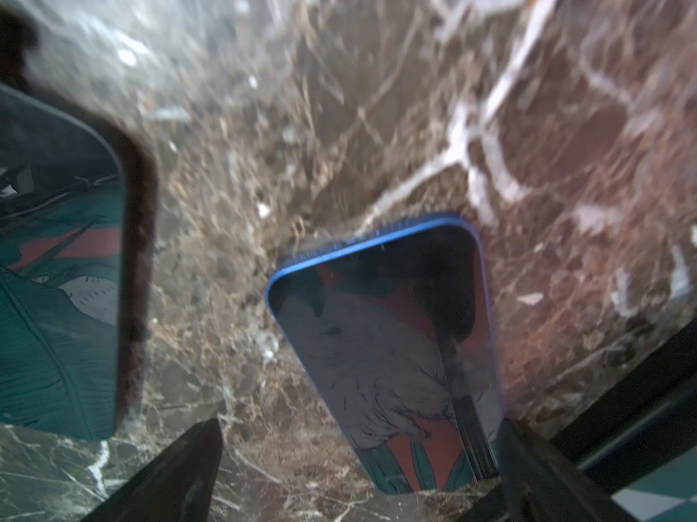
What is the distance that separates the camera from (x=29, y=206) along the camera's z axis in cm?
8.6

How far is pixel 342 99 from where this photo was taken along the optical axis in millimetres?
74

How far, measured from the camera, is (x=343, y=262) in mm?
93

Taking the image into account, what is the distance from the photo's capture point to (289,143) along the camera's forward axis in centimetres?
8.0

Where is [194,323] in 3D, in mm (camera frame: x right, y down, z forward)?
(-60, 23, 115)

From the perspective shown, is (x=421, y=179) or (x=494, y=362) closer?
(x=421, y=179)

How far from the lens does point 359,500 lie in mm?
197

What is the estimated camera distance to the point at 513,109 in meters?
0.074

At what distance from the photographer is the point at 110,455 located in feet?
0.567

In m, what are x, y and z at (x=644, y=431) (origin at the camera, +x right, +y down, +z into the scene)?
(0.114, 0.061, 0.109)

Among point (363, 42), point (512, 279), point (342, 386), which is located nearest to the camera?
point (363, 42)

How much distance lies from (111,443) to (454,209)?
21.3 cm

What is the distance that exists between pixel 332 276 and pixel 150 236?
2.36 inches

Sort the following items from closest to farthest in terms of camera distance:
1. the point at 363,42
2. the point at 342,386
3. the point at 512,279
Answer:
the point at 363,42, the point at 512,279, the point at 342,386

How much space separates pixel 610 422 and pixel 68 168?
0.211m

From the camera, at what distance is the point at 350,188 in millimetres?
86

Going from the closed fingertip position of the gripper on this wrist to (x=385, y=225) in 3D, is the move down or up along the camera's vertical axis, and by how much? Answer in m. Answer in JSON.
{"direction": "up", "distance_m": 0.063}

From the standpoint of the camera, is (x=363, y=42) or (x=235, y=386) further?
(x=235, y=386)

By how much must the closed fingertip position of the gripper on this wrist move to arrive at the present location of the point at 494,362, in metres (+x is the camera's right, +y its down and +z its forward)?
(0.056, -0.015, 0.022)

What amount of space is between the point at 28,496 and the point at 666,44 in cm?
38.4

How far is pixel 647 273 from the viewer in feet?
0.318

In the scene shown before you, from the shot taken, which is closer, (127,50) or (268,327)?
(127,50)

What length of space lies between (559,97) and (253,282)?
10.2 cm

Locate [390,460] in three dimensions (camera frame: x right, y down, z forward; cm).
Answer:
(2.4, 10.2, 15.8)

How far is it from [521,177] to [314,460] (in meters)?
0.172

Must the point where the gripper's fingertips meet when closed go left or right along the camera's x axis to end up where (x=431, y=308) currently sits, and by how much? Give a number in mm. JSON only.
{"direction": "right", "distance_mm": 27}

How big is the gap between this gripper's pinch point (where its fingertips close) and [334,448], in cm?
8.4
